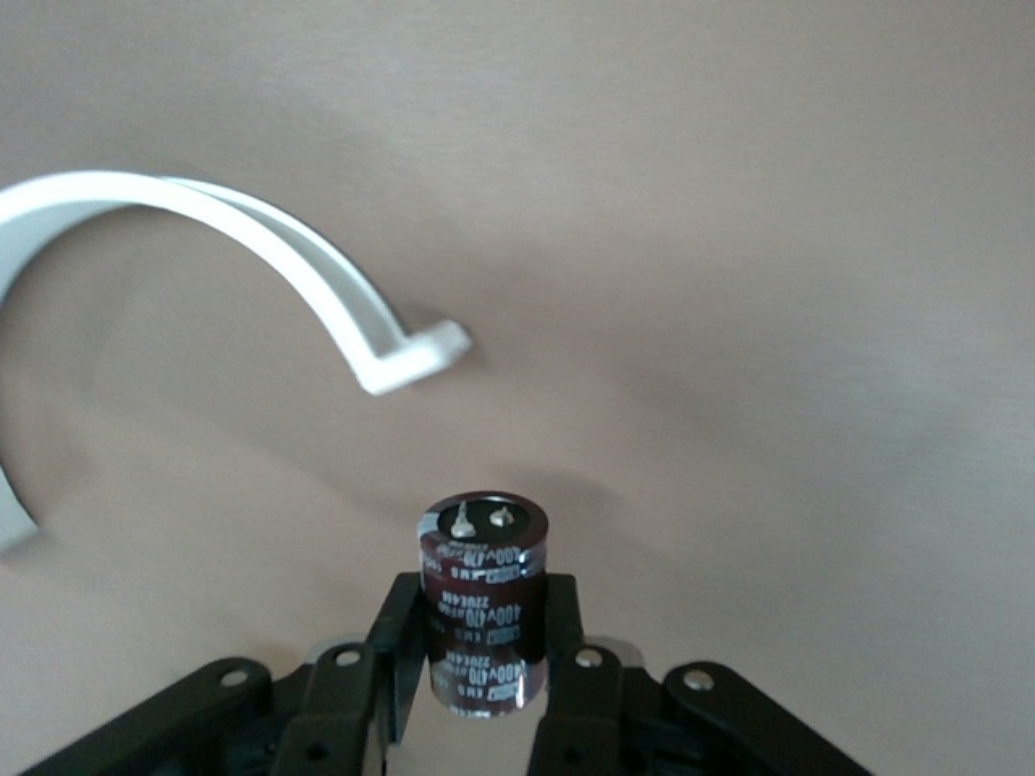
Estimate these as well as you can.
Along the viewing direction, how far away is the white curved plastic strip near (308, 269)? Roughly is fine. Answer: 17 cm
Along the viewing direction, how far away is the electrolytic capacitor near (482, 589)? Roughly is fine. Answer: 13 cm
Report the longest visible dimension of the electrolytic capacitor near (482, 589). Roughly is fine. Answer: 5 cm
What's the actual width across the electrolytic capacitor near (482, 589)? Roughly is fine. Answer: 3 cm
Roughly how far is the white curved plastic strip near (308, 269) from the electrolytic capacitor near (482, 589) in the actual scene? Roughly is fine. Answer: 10 cm
